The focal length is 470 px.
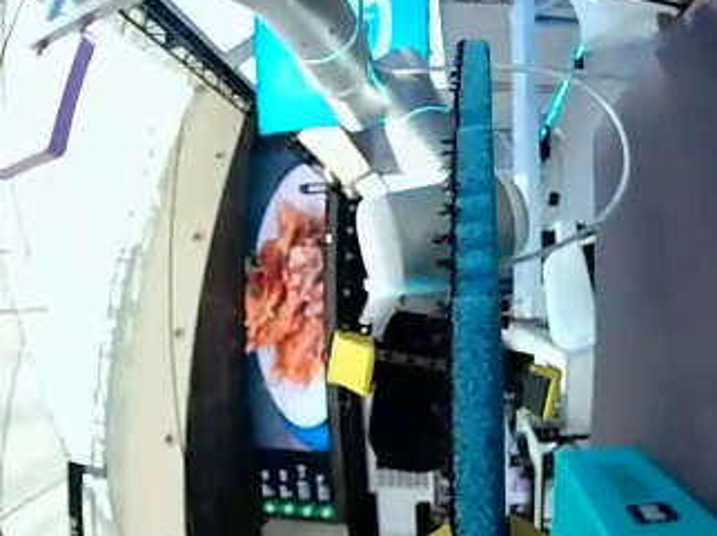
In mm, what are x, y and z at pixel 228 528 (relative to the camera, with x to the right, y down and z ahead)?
(-2028, 3414, 5676)

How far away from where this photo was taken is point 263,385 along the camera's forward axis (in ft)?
22.428

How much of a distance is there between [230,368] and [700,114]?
6.456m

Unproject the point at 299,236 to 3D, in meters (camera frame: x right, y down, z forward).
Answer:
(-0.885, -0.467, 6.964)

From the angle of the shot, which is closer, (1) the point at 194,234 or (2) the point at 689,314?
(2) the point at 689,314

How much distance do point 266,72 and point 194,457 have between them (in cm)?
527.4

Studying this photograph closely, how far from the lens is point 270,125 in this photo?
1708mm

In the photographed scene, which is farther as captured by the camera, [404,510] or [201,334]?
[404,510]

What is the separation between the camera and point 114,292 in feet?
16.807

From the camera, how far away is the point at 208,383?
234.50 inches

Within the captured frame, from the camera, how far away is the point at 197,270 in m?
6.000

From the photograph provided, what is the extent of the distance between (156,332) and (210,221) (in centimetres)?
161.8

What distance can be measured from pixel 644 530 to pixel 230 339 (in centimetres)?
643.5

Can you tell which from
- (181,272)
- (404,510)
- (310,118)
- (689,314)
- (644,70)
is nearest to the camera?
(689,314)

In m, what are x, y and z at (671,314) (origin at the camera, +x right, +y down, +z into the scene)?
(0.415, 0.054, 0.529)

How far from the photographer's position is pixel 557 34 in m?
3.563

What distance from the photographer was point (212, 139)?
6143 mm

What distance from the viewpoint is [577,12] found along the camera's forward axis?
6.026ft

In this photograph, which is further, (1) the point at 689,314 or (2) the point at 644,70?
(2) the point at 644,70

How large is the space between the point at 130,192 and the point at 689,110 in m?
5.705

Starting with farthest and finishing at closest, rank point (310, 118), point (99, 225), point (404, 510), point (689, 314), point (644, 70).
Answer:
point (404, 510), point (99, 225), point (310, 118), point (644, 70), point (689, 314)

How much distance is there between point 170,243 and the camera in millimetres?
5744

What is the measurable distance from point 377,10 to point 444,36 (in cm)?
277.7
